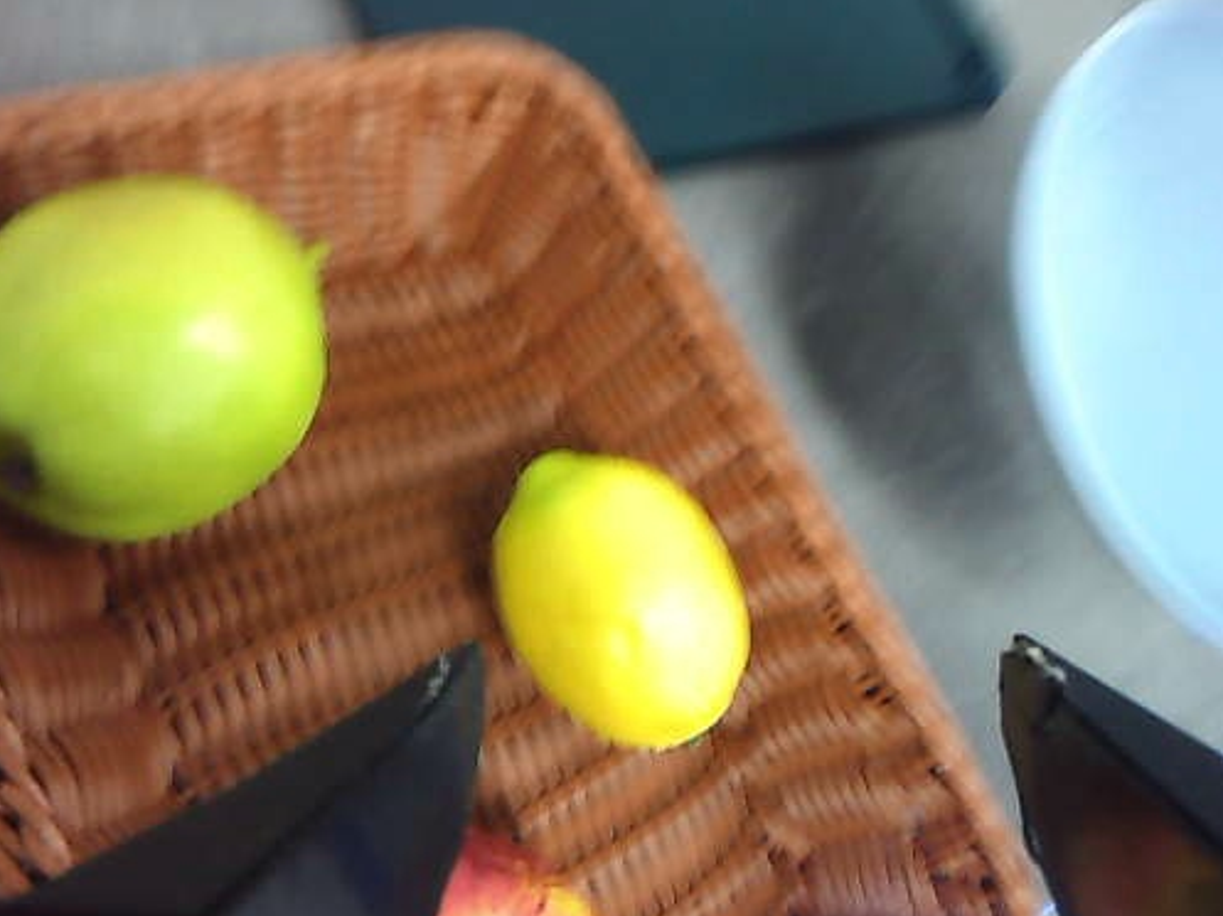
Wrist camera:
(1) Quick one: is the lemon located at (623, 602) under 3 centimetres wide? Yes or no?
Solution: no
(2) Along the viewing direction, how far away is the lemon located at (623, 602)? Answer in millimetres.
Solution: 263
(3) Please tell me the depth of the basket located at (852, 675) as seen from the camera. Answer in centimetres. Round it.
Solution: 30
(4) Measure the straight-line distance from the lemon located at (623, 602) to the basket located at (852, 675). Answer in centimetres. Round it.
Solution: 7
